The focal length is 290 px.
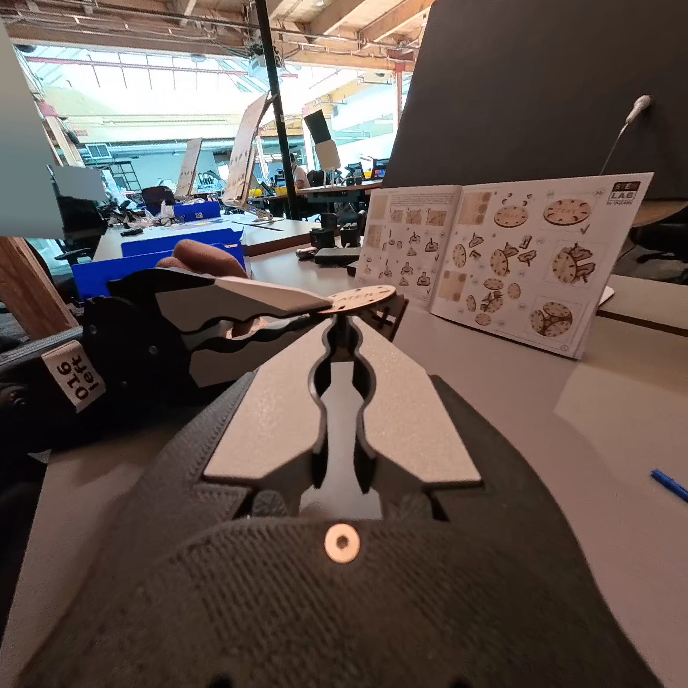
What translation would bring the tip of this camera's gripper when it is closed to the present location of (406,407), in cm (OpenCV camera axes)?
(1.8, 3.3, -7.0)

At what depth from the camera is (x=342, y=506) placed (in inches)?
7.59

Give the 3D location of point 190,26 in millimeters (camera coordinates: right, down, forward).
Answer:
(-2445, -5065, 4608)

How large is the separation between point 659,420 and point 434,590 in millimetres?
296

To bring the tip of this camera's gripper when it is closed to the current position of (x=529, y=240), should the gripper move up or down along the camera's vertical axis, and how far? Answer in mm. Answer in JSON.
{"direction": "up", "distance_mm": 99}

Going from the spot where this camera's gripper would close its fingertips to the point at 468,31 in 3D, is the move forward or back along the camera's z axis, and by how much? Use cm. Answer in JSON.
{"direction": "forward", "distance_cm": 24.5}

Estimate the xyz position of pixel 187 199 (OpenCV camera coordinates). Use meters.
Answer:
(-1.224, -1.129, 2.253)

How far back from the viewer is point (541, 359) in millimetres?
307

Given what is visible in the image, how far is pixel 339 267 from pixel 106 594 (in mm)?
666

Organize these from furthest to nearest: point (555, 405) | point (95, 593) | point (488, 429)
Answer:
1. point (555, 405)
2. point (488, 429)
3. point (95, 593)

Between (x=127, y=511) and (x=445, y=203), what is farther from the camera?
(x=445, y=203)

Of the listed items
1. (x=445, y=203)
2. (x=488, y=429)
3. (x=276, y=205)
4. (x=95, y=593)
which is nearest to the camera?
(x=95, y=593)

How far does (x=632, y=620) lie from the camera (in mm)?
133

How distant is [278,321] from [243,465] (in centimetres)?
14.4

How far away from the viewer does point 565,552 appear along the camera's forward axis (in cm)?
5.2

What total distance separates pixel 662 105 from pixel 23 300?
2.268 metres

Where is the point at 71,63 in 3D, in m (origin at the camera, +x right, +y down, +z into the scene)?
(-4.253, -4.370, 4.505)

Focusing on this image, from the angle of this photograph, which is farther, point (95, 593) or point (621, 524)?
point (621, 524)

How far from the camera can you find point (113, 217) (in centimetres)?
233.4

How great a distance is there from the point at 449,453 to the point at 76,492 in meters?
0.293

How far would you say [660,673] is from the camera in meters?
0.119

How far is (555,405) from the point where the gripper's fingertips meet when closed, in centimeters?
21.7

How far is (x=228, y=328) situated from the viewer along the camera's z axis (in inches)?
8.59

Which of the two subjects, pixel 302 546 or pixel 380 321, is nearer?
pixel 302 546

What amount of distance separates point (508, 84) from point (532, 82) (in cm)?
3.2

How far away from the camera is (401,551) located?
0.049 meters

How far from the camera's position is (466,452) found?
0.230ft
